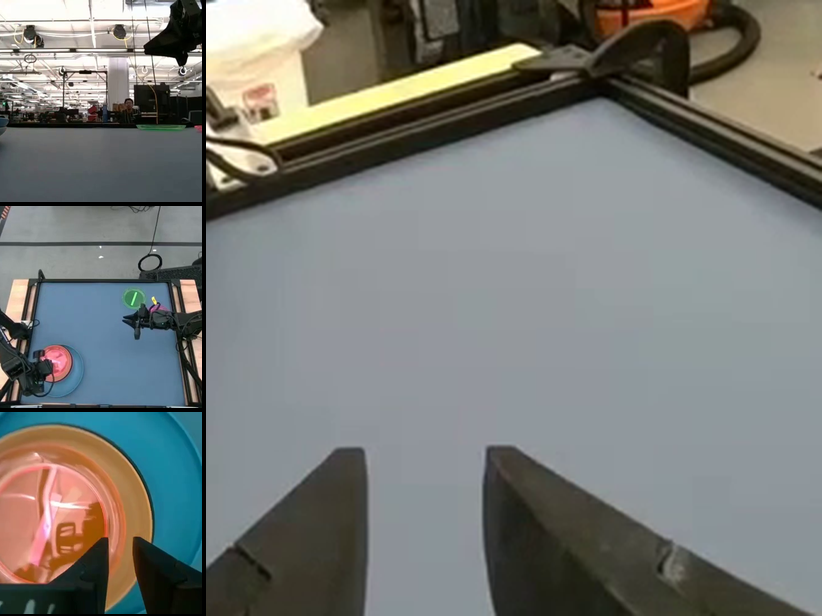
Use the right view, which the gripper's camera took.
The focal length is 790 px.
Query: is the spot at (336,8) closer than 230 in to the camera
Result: Yes
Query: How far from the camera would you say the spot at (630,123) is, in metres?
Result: About 0.636 m
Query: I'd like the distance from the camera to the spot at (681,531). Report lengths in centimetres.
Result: About 31.8 cm
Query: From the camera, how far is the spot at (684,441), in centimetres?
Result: About 35.8 cm
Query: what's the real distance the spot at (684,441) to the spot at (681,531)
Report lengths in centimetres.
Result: About 5.0 cm
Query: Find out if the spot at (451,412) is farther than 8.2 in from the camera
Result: Yes
